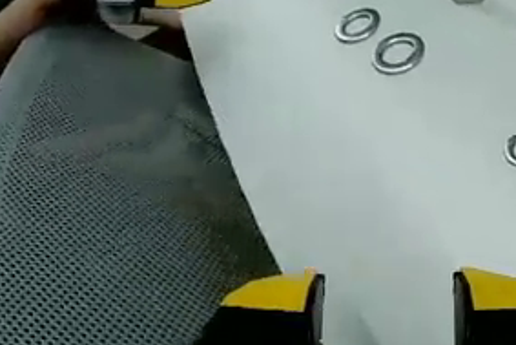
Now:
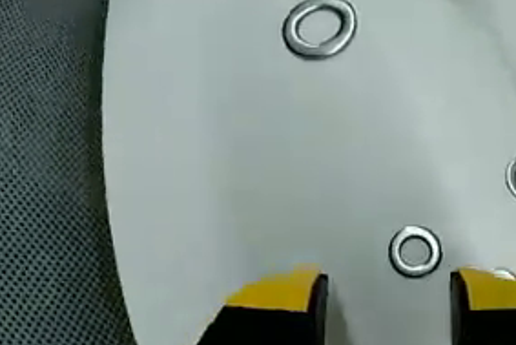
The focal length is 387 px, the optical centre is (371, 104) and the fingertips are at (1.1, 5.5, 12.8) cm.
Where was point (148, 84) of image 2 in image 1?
[277, 134]
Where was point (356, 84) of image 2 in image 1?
[438, 77]
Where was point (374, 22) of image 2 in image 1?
[433, 39]
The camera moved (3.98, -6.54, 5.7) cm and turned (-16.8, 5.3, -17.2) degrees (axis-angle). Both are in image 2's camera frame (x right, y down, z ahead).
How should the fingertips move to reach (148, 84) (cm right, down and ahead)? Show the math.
Same point in image 1: (277, 134)
Lens distortion: large, but it mostly cancels out here
Corrected for the turn = (277, 134) rotated by (16.8, -5.3, 17.2) degrees = (247, -17)
Disparity in y = -17 - 84 = -101 px
Pixels from centre = -17 - 104 = -121 px
Depth = (focal length * move down - pixels from centre * move ahead) / disparity = (387 * (-6.54) - (-121) * 5.7) / (-101) = (-2530.98 - (-689.7)) / (-101) = -1841.28 / (-101) = 18.2 cm
Right of the camera ~ -11.9 cm
Down from the camera ~ -1.1 cm
Offset = (right, down, depth) - fingertips = (-11.9, -1.1, 18.2) - (1.1, 5.5, 12.8) = (-13.0, -6.6, 5.4) cm
Between the fingers? no
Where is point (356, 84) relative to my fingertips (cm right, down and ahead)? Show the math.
Same point in image 1: (438, 77)
Lens distortion: small
Corrected for the turn = (438, 77) rotated by (16.8, -5.3, 17.2) degrees = (427, -23)
Disparity in y = -23 - 84 = -107 px
Pixels from centre = -23 - 104 = -127 px
Depth = (focal length * move down - pixels from centre * move ahead) / disparity = (387 * (-6.54) - (-127) * 5.7) / (-107) = (-2530.98 - (-723.9)) / (-107) = -1807.08 / (-107) = 16.9 cm
Right of the camera = (x - centre x) * depth / focal length = (356 - 371) * 16.9 / 387 = -0.7 cm
Down from the camera = (y - centre y) * depth / focal length = (84 - 104) * 16.9 / 387 = -0.9 cm
Offset = (right, down, depth) - fingertips = (-0.7, -0.9, 16.9) - (1.1, 5.5, 12.8) = (-1.8, -6.4, 4.1) cm
Between the fingers? no
